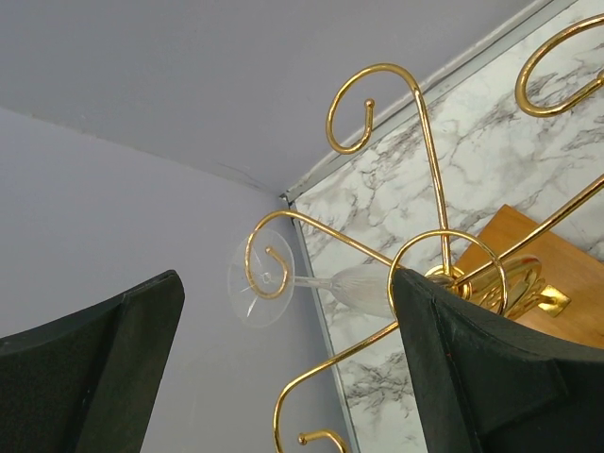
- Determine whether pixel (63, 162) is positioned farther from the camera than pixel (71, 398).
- Yes.
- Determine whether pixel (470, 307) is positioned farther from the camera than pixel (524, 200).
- No.
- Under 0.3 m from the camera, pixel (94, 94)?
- No.
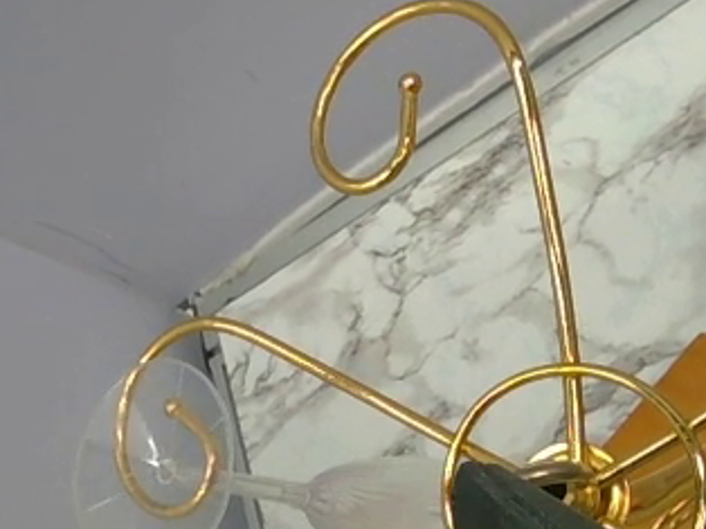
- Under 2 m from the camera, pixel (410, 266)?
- Yes.
